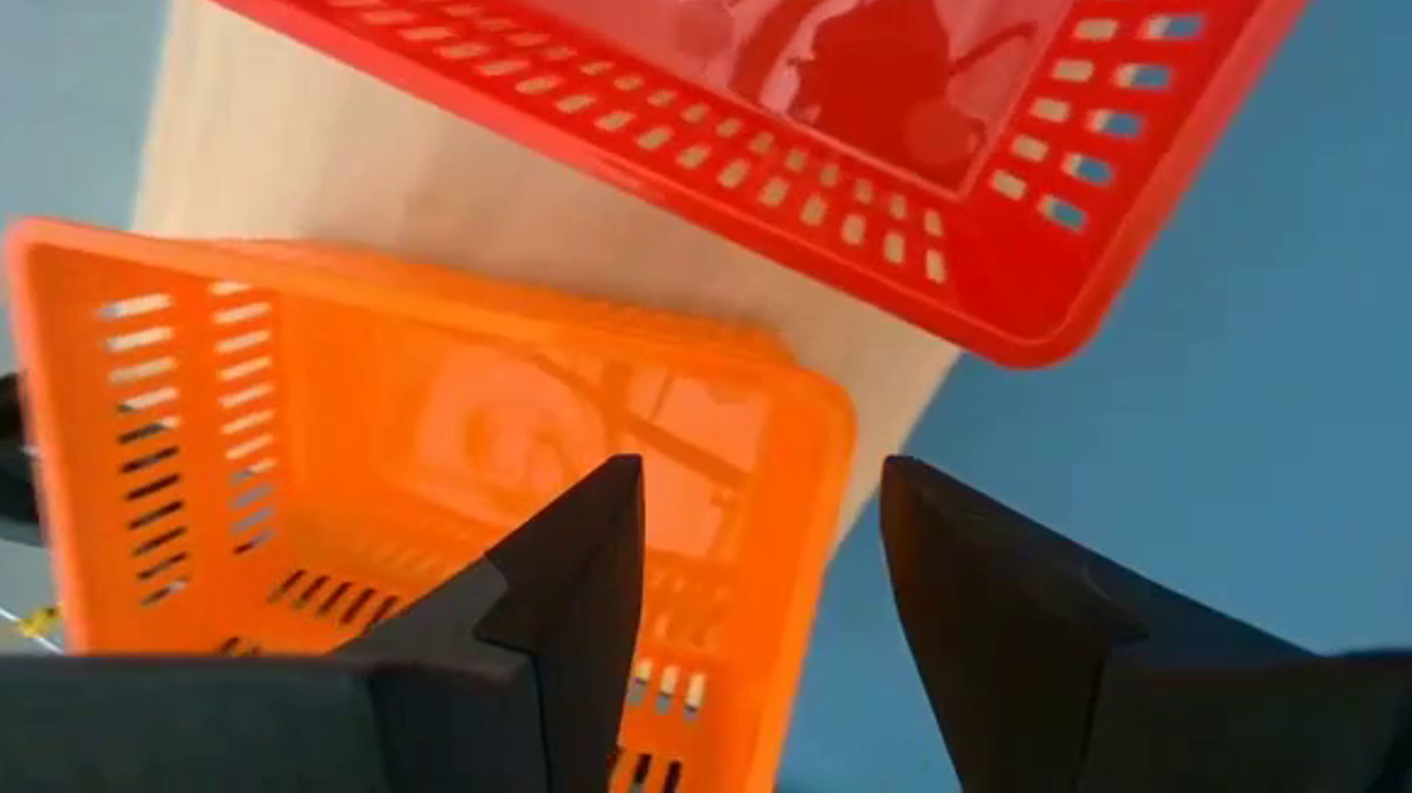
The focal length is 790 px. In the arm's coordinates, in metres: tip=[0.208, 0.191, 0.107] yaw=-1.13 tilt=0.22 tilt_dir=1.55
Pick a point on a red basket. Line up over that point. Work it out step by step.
Red basket: at (755, 88)
Where the gripper would land: (800, 368)
Gap right in the image ≈ -0.010 m
Gap up in the image ≈ 0.060 m
Image right, in the arm's axes = (cos(yaw), sin(yaw)) = (cos(-1.13), sin(-1.13)) = (0.427, -0.904)
Image up, in the arm's axes = (-sin(yaw), cos(yaw)) = (0.904, 0.427)
Move = gap right × image right + gap up × image up = -0.010 × (0.427, -0.904) + 0.060 × (0.904, 0.427) = (0.050, 0.035) m
New position = tip + move = (0.208, 0.191) + (0.050, 0.035) = (0.258, 0.226) m
Distance to move = √(0.050² + 0.035²) = 0.061 m
Lined up to begin with (within 0.02 m)? 0.061 ≥ 0.02, so no
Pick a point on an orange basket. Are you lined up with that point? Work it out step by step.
Orange basket: at (416, 478)
Where the gripper would land: (800, 368)
Gap right in the image ≈ -0.100 m
Gap up in the image ≈ -0.036 m
Image right, in the arm's axes = (cos(yaw), sin(yaw)) = (cos(-1.13), sin(-1.13)) = (0.427, -0.904)
Image up, in the arm's axes = (-sin(yaw), cos(yaw)) = (0.904, 0.427)
Move = gap right × image right + gap up × image up = -0.100 × (0.427, -0.904) + (-0.036) × (0.904, 0.427) = (-0.075, 0.075) m
New position = tip + move = (0.208, 0.191) + (-0.075, 0.075) = (0.133, 0.266) m
Distance to move = √((-0.075)² + 0.075²) = 0.106 m
Lined up (within 0.02 m)? 0.106 ≥ 0.02, so no
